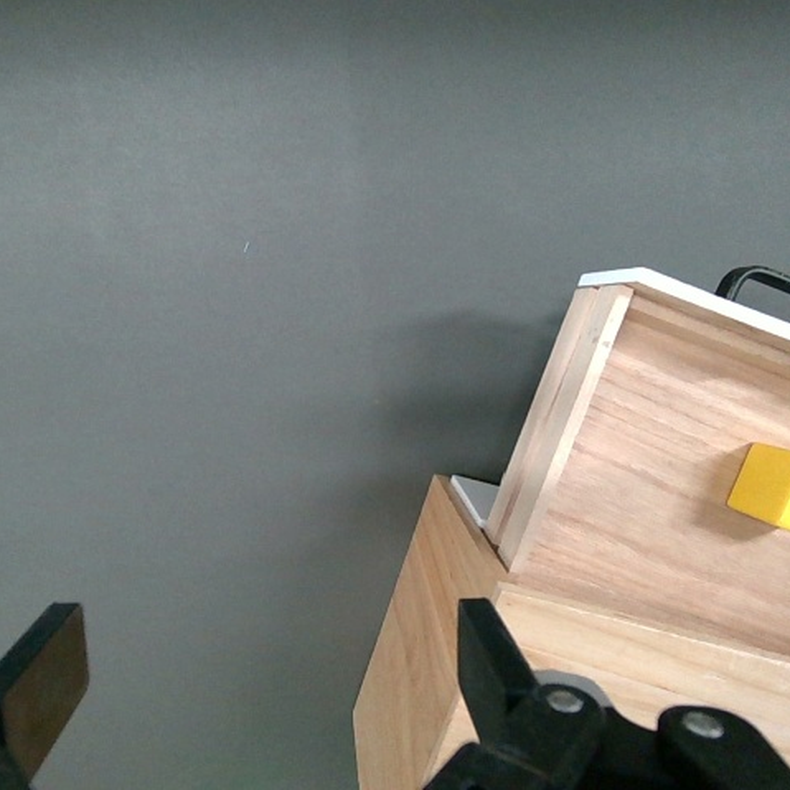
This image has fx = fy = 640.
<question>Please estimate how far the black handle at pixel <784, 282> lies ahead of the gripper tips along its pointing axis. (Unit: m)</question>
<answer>Around 0.250 m forward.</answer>
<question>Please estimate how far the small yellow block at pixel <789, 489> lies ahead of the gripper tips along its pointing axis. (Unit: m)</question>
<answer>Around 0.236 m forward.</answer>
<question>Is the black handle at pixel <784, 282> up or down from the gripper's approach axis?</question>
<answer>It's up.</answer>
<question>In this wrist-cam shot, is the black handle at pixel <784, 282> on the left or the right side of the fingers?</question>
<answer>Confirmed: right.</answer>
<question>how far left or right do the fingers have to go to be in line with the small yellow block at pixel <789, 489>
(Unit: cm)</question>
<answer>From here, 30.9 cm to the right.</answer>
